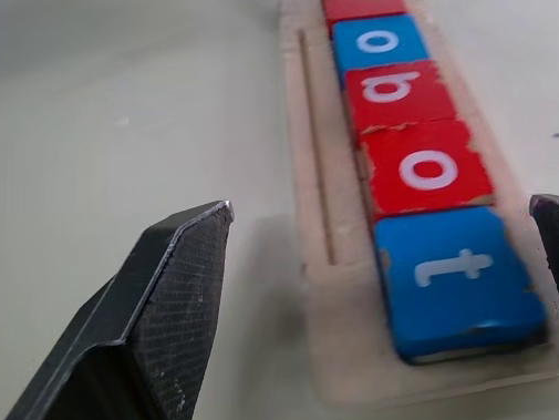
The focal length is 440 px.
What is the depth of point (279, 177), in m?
0.13
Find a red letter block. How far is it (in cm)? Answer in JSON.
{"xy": [394, 95], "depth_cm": 12.9}
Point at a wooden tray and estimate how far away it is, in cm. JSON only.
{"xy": [360, 372], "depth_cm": 8.9}
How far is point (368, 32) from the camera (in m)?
0.15
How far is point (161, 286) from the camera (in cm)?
6.4
